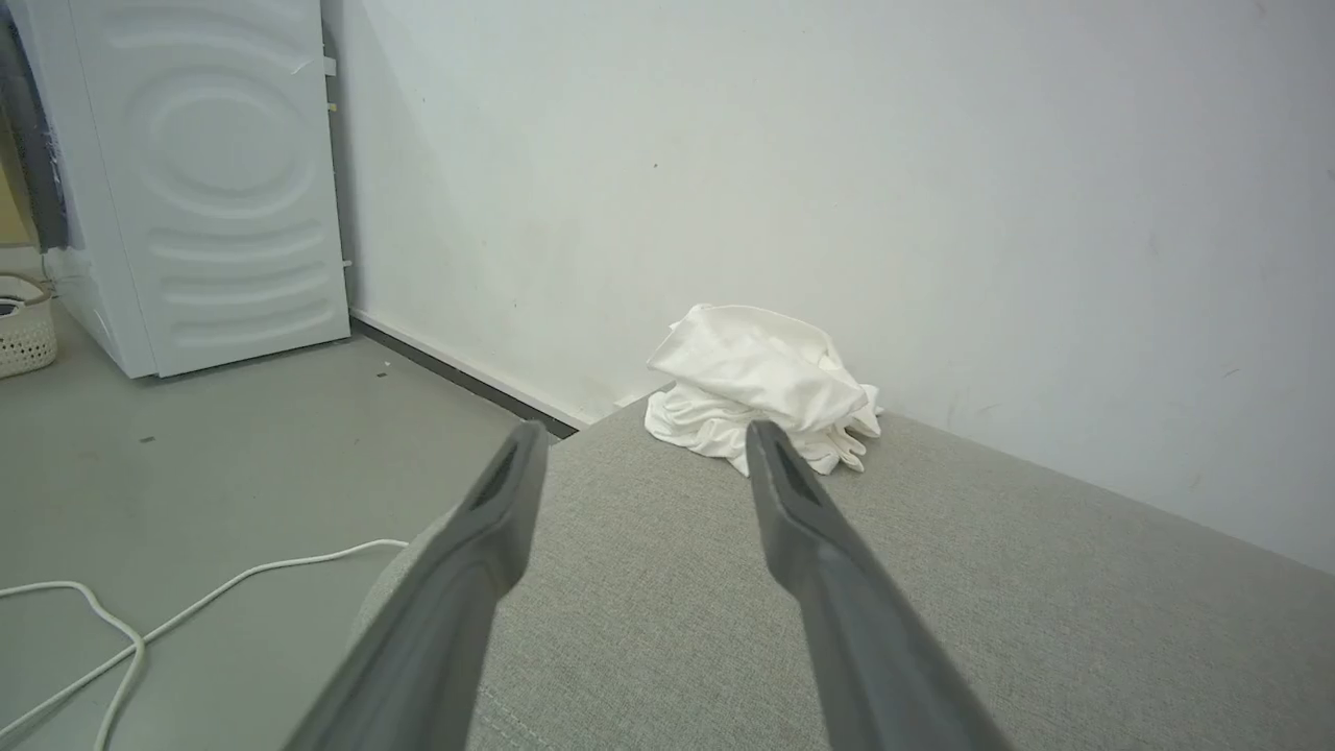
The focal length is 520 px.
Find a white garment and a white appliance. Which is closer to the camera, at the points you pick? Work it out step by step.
White garment: pixel (753, 363), depth ≈ 40.3 cm
White appliance: pixel (196, 272), depth ≈ 108.7 cm
Comparison: 40.3 < 108.7
Answer: white garment
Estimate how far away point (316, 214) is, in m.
1.246
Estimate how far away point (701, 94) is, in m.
0.741
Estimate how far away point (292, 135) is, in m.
1.138
